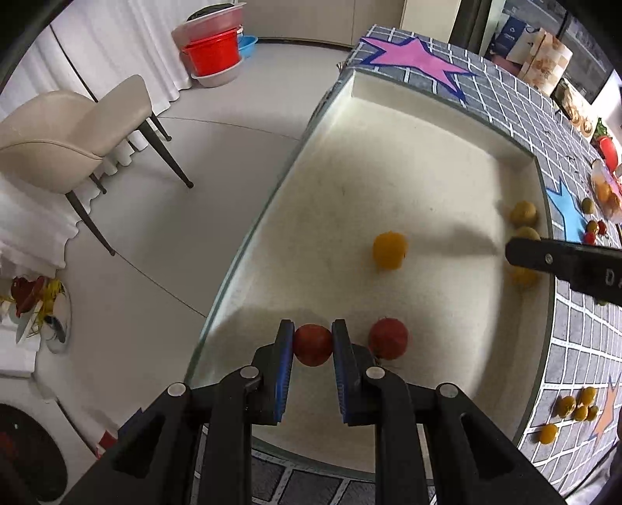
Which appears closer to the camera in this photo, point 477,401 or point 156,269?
point 477,401

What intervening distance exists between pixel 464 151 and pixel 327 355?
0.219m

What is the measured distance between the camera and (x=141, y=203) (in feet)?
2.681

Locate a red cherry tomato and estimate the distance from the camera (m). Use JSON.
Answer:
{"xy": [313, 345], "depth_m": 0.108}

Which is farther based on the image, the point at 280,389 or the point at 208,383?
the point at 208,383

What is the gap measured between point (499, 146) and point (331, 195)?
0.193 metres

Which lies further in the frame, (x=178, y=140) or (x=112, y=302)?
(x=178, y=140)

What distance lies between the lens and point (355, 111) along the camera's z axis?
0.192 metres

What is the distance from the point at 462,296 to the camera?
0.458ft

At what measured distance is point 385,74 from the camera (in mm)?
215

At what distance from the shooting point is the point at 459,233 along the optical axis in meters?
0.153

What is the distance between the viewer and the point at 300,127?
2.958 feet

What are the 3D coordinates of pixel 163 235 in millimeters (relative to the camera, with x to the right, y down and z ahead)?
(-562, -109, 769)

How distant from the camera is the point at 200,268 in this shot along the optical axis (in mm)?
731

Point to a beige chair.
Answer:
(78,128)

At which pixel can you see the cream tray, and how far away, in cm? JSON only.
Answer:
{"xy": [388, 163], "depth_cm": 17.1}

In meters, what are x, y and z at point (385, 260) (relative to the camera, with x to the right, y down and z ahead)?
(0.041, -0.002, 0.132)

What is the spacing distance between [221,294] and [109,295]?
0.982 m

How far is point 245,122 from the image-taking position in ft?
3.034

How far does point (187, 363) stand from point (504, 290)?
0.799 meters
